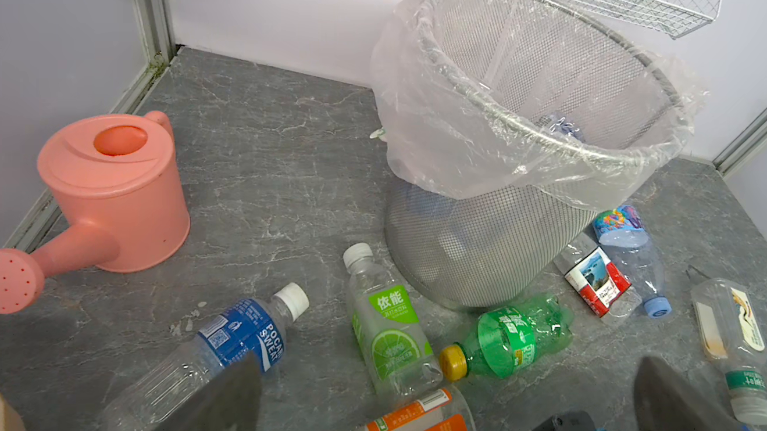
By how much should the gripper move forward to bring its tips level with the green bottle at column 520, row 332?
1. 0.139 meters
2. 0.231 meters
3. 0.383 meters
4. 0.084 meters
2
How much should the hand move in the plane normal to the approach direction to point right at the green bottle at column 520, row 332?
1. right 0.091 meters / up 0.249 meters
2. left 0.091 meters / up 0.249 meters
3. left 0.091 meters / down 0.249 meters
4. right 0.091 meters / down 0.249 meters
4
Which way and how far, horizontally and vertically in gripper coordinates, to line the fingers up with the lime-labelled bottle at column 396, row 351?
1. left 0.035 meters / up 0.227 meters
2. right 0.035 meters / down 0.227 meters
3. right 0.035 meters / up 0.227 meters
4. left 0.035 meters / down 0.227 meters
4
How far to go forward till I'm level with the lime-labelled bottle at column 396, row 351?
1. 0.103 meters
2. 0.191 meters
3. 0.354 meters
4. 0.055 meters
2
